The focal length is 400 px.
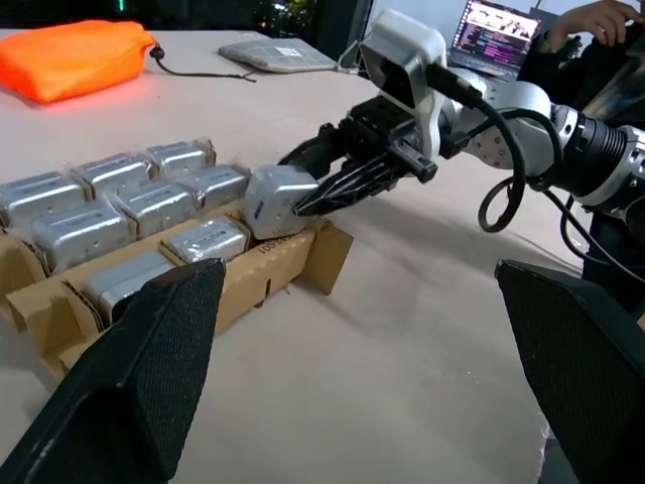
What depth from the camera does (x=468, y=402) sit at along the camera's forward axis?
231mm

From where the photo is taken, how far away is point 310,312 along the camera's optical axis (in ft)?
0.853

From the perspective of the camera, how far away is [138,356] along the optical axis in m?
0.060

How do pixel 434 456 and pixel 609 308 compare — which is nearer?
pixel 609 308

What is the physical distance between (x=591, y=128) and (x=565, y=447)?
297 mm

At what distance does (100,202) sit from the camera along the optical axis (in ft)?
0.713

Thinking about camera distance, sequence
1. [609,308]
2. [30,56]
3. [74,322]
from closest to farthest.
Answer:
[609,308] → [74,322] → [30,56]

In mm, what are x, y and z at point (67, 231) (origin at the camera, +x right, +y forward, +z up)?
(-124, 192, 6)

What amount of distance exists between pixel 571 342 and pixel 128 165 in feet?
0.855

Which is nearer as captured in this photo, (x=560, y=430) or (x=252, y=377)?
(x=560, y=430)

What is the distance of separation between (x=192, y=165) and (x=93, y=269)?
0.128m

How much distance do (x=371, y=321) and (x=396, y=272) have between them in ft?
0.206

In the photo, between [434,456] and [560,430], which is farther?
[434,456]

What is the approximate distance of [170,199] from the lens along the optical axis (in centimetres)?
23.7

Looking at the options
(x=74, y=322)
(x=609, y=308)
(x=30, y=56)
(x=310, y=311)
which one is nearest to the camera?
(x=609, y=308)

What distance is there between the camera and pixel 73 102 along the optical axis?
0.422m

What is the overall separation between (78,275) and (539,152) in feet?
1.016

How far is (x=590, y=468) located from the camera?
0.067 metres

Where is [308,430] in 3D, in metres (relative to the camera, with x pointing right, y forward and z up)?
(-0.006, 0.194, -0.091)

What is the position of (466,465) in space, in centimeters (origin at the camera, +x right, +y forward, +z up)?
(7.3, 19.9, -11.2)

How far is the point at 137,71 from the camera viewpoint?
0.494 meters

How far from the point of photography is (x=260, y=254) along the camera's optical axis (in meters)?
0.236

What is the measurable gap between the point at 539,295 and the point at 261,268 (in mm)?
167
